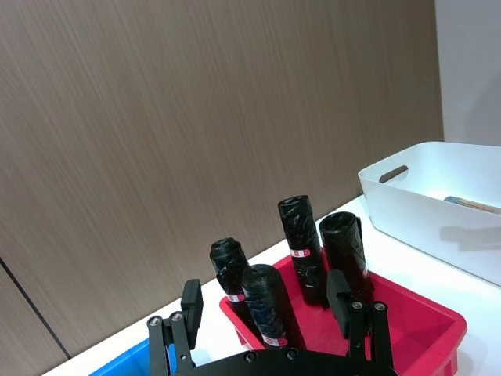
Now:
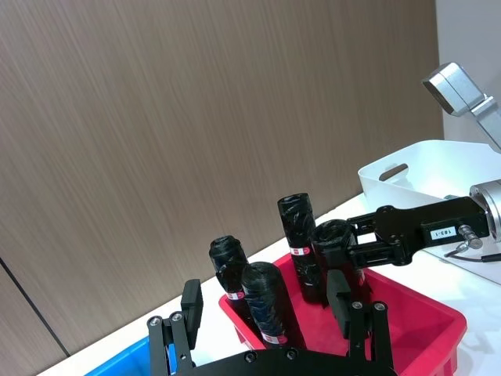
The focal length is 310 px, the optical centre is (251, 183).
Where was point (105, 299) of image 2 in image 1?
[106, 301]
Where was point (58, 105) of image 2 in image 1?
[59, 107]
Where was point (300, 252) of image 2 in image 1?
[301, 254]
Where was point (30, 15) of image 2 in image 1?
[32, 18]
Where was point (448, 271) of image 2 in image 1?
[445, 272]
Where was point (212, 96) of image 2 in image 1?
[212, 99]
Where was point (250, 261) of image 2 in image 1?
[250, 263]
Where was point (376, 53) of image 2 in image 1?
[375, 55]
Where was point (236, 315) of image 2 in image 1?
[236, 317]
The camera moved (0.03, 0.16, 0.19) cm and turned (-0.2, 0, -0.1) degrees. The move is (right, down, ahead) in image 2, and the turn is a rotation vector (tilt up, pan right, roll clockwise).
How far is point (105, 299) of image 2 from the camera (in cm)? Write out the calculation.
Match in image 1: (106, 301)
Lens distortion: small
With the camera's turn undone = (106, 301) rotated by (0.2, 0, 0.1) degrees = (106, 300)
Parallax in x = 106 - 105 = 1 px, too small to triangulate
Estimated depth ≈ 52.4 cm
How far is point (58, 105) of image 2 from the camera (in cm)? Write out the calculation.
Match in image 1: (59, 107)
Lens distortion: small
With the camera's turn undone = (59, 107) rotated by (0.2, 0, 0.1) degrees = (59, 106)
Parallax in x = 59 - 58 = 1 px, too small to triangulate
Estimated depth ≈ 44.4 cm
